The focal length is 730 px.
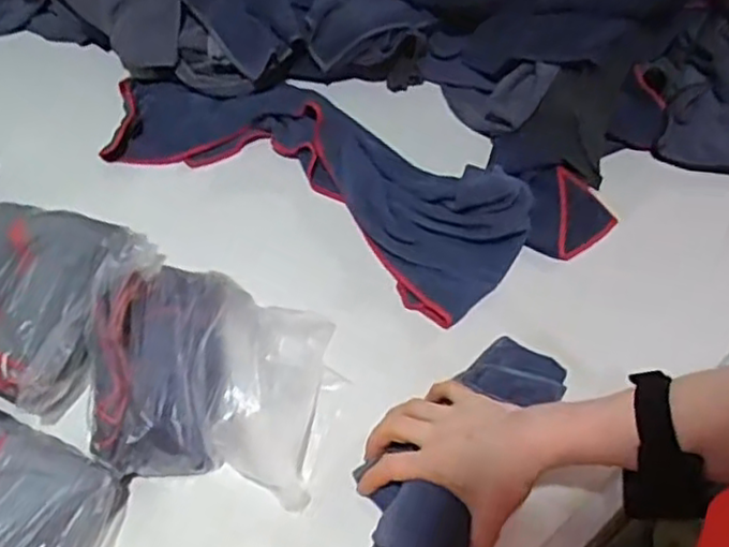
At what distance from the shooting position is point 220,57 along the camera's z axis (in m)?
0.78

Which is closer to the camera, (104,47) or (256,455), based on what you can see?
(256,455)

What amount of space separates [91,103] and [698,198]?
64.8 cm

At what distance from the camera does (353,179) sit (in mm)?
726

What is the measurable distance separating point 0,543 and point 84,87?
20.47 inches

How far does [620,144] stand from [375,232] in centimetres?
26.1

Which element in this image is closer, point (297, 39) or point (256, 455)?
point (256, 455)

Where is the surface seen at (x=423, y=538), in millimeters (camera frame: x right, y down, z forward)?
(40, 180, 491)

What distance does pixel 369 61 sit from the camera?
2.576ft

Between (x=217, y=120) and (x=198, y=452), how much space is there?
388 millimetres

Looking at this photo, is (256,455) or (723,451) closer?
(723,451)

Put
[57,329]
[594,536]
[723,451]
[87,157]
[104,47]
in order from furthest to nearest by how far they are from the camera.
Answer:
[104,47]
[87,157]
[57,329]
[594,536]
[723,451]

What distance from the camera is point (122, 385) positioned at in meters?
0.57

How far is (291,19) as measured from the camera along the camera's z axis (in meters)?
0.81

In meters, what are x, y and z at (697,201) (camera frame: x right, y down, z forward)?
(0.320, -0.070, 0.698)

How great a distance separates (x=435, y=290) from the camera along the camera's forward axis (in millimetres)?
649

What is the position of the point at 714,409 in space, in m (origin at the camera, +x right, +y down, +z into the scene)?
(0.201, 0.078, 0.417)

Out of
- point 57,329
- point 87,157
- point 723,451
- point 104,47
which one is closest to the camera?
point 723,451

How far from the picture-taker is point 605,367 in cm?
61.4

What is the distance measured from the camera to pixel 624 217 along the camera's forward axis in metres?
0.69

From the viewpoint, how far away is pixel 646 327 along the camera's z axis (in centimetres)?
63.5

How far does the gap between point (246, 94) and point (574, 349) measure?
430 mm

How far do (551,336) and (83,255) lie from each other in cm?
41.2
